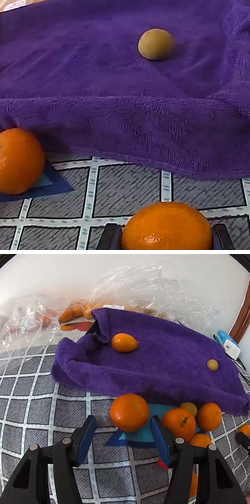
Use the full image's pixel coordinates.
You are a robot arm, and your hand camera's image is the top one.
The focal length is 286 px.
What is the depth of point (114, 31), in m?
0.270
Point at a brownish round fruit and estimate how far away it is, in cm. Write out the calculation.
Pixel: (156, 45)
Endpoints: (138, 44), (175, 44)
Size in pixels = 175 - 138 = 37 px
True size ≈ 2.9 cm
Distance from the camera = focal length * true size / size in pixels = 286 * 2.9 / 37 = 22.4 cm
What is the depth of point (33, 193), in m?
0.160
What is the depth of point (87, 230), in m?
0.139
